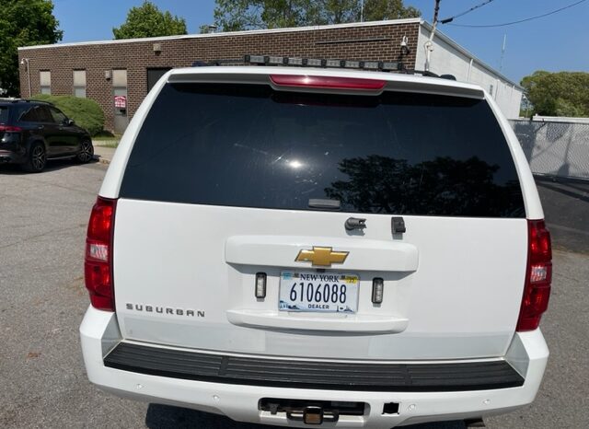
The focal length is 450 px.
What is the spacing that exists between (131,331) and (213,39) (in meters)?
16.9

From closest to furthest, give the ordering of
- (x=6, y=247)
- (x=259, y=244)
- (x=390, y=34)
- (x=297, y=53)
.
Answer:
1. (x=259, y=244)
2. (x=6, y=247)
3. (x=390, y=34)
4. (x=297, y=53)

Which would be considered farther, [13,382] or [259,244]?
[13,382]

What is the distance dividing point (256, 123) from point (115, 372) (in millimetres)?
1268

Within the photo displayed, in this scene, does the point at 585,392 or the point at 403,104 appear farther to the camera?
the point at 585,392

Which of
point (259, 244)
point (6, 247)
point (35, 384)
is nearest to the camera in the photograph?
point (259, 244)

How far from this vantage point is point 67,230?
22.0 ft

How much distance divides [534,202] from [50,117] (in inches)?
506

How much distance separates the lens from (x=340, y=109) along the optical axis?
80.7 inches

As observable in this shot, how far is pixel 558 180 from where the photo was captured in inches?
563

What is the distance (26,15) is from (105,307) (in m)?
41.6

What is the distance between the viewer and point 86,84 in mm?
22000

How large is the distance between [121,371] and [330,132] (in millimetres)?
1409

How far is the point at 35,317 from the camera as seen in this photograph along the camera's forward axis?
3945 millimetres

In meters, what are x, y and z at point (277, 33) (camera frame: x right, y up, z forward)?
(-0.58, 6.18, 15.31)

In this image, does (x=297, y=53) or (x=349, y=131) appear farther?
(x=297, y=53)

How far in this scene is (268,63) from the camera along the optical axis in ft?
8.91

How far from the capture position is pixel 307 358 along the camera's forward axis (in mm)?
2012

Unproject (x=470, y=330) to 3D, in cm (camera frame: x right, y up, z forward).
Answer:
(79, -52, 201)

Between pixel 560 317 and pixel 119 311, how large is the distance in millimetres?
4283

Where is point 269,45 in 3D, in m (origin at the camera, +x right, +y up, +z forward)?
(-0.89, 5.91, 15.70)

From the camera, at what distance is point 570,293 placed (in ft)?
17.1

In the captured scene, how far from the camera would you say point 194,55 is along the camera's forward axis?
58.6ft
